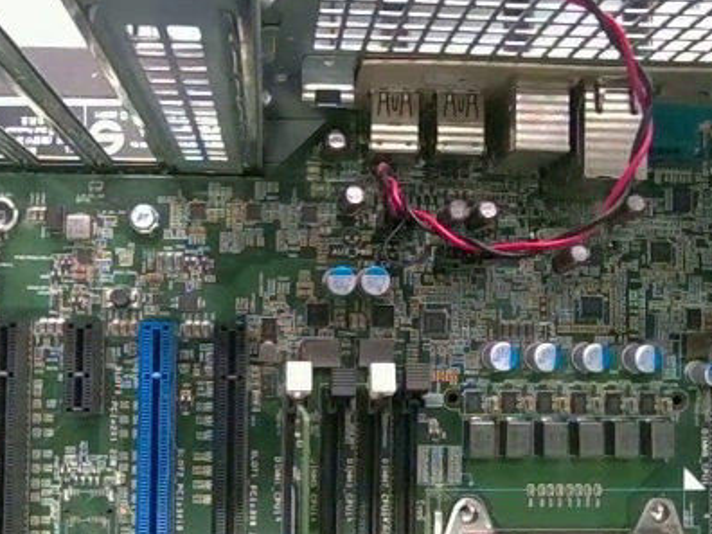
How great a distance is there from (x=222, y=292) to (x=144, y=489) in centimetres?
5.9

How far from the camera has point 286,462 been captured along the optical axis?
0.640 feet

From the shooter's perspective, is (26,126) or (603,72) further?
(603,72)

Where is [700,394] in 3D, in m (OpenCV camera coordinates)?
(0.100, 0.038, 0.213)

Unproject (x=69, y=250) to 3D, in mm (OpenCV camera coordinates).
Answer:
(-81, -5, 195)

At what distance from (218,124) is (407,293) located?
0.076 m

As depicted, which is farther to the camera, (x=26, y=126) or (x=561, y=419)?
(x=561, y=419)

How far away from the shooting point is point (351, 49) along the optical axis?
17.2 centimetres

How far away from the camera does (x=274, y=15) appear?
15.0 cm

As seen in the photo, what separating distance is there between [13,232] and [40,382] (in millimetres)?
43

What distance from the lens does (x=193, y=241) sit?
200 millimetres

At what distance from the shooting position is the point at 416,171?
208mm

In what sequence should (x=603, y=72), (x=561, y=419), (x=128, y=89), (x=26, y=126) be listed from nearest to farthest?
(x=128, y=89)
(x=26, y=126)
(x=603, y=72)
(x=561, y=419)

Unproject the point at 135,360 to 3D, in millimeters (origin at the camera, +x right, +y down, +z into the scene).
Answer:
(-62, 26, 194)

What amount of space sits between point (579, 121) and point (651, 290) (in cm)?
5.9

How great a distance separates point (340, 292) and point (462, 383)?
45mm

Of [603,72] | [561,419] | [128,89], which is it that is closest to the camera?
[128,89]

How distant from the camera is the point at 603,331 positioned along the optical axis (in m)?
0.212

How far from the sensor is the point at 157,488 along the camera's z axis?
0.185 meters

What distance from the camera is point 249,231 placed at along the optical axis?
0.202 metres

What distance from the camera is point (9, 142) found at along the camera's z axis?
17.3cm

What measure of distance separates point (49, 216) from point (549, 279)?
14.5 cm

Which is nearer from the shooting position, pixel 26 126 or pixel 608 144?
pixel 26 126
